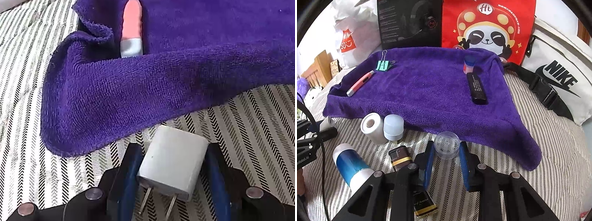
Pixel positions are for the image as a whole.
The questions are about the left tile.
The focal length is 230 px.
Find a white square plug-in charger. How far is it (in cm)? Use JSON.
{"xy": [172, 163], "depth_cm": 10.0}
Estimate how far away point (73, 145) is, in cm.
11.9
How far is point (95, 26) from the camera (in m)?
0.142
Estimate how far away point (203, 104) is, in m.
0.141
